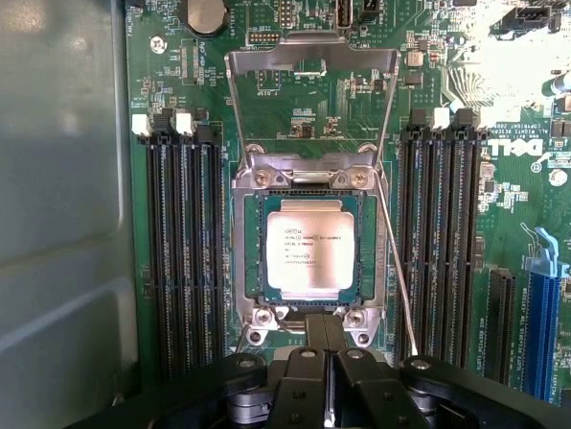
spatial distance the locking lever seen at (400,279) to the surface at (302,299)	5.0 centimetres
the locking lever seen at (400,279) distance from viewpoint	18.6 centimetres
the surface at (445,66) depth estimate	17.8 centimetres
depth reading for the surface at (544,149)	17.9 centimetres
